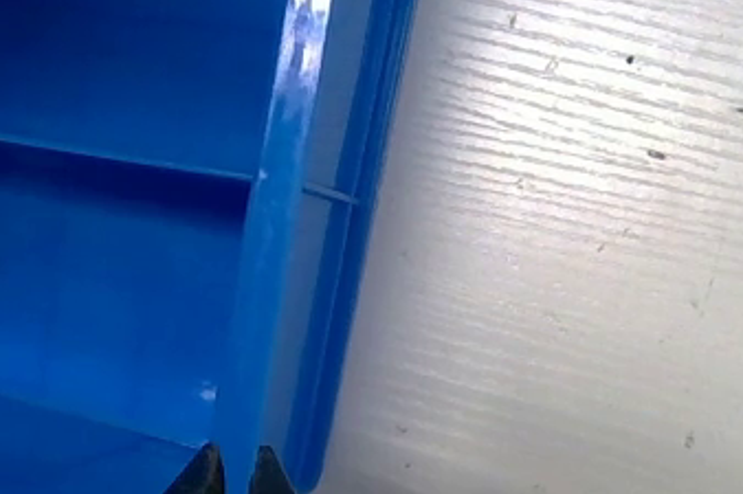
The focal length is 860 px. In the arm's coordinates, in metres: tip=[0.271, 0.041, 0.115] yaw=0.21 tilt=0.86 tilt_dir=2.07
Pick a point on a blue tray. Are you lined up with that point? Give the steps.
Blue tray: at (69, 62)
Where the gripper would land if lowered vertically: (365, 403)
Error right in the picture ≈ -0.092 m
Error up in the picture ≈ 0.101 m
Picture right, in the arm's axes = (cos(yaw), sin(yaw)) = (cos(0.21), sin(0.21)) = (0.978, 0.208)
Picture up, in the arm's axes = (-sin(yaw), cos(yaw)) = (-0.208, 0.978)
Move = error right × picture right + error up × picture up = -0.092 × (0.978, 0.208) + 0.101 × (-0.208, 0.978) = (-0.111, 0.080) m
Target = tip + move = (0.271, 0.041) + (-0.111, 0.080) = (0.160, 0.121) m
Distance to move = √((-0.111)² + 0.080²) = 0.137 m
Lined up (within 0.02 m)? 0.137 ≥ 0.02, so no
